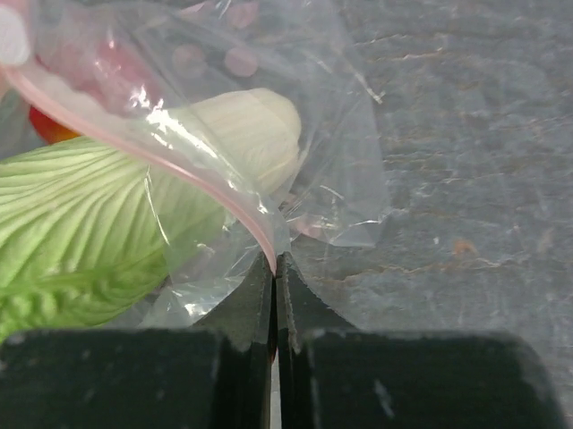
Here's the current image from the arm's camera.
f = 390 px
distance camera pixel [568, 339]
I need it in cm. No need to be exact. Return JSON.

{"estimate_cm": 30}

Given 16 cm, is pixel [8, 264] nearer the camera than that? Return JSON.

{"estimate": true}

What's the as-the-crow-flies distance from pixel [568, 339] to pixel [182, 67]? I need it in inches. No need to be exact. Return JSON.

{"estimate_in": 14}

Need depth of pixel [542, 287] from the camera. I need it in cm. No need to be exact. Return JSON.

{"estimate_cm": 30}

